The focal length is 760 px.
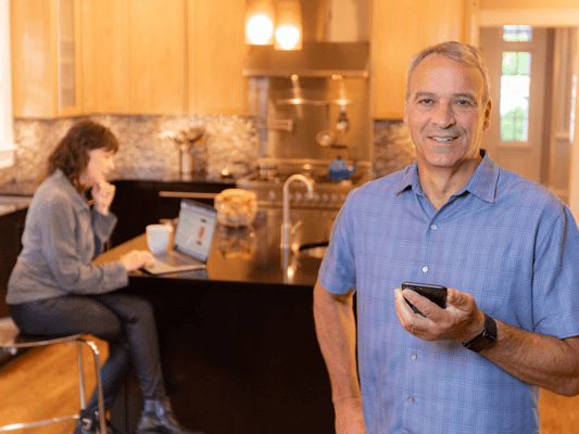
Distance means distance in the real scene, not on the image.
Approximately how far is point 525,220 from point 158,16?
552 cm

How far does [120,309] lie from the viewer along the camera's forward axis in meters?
3.40

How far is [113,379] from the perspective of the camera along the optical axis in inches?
136

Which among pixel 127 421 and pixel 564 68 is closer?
pixel 127 421

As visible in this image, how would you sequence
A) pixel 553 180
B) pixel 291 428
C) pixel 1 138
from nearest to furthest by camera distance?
pixel 291 428, pixel 1 138, pixel 553 180

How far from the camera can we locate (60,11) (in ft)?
19.4

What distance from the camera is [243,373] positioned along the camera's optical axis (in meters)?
3.38

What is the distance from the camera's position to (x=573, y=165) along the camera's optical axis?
7.08 metres

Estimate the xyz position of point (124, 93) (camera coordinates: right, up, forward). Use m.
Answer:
(-1.45, 1.08, 6.70)

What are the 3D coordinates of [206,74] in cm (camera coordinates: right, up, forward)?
(-71, 122, 655)

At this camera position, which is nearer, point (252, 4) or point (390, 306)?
point (390, 306)

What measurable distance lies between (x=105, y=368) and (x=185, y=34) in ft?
12.4

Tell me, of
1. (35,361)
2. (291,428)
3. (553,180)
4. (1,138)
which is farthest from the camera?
(553,180)

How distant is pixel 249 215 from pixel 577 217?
160 inches

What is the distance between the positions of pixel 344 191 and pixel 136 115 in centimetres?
233

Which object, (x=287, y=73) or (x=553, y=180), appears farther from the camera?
(x=553, y=180)

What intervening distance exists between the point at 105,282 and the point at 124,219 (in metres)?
3.25

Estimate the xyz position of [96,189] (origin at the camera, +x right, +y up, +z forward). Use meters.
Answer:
(-0.95, 0.14, 3.76)

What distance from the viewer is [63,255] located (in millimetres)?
3319

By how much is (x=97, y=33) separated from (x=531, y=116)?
6607mm

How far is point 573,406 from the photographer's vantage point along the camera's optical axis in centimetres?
428

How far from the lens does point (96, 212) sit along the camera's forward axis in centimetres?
379

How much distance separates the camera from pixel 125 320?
11.2 ft
